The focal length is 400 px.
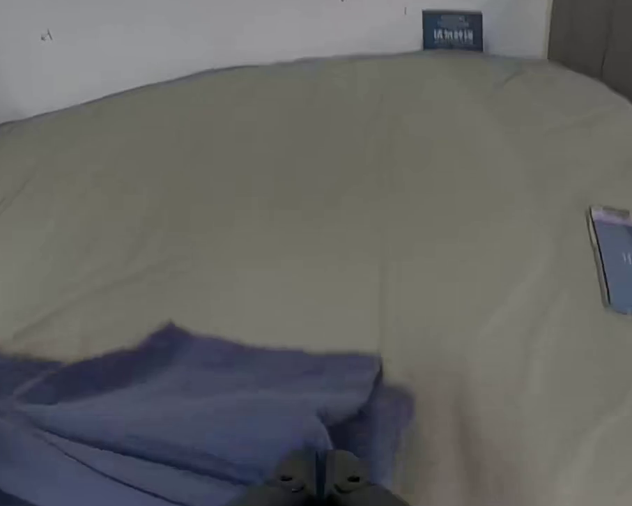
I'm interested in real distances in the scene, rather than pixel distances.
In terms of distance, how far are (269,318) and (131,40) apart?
116.2 centimetres

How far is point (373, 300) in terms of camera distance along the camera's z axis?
313 mm

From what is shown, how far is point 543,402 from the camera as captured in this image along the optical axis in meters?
0.227

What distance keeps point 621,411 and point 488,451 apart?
107 millimetres

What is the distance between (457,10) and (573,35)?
34.7 centimetres

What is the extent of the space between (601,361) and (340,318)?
0.684ft

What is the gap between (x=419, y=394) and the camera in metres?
0.248

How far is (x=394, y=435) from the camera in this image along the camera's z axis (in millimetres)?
225

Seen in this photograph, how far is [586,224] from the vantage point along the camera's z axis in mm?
349

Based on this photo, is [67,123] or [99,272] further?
[67,123]

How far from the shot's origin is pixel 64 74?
1.106 metres

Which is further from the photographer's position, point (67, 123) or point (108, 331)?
point (67, 123)

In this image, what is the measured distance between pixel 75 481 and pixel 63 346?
152 millimetres

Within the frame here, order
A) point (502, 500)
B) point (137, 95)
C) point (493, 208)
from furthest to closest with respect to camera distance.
point (137, 95) > point (493, 208) > point (502, 500)

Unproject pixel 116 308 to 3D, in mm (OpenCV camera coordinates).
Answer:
(-186, 49, 336)

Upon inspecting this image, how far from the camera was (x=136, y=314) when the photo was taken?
12.88 inches

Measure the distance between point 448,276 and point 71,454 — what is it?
0.315 metres

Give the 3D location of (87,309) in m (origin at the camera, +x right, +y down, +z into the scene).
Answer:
(-0.220, 0.051, 0.338)

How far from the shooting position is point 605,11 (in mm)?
586

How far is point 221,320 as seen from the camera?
314 millimetres

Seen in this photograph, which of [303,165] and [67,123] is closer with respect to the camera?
[303,165]

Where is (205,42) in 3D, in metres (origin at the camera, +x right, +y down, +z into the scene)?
(-0.328, -0.631, 1.058)

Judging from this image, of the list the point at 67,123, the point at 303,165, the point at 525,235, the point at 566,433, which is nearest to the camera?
the point at 566,433
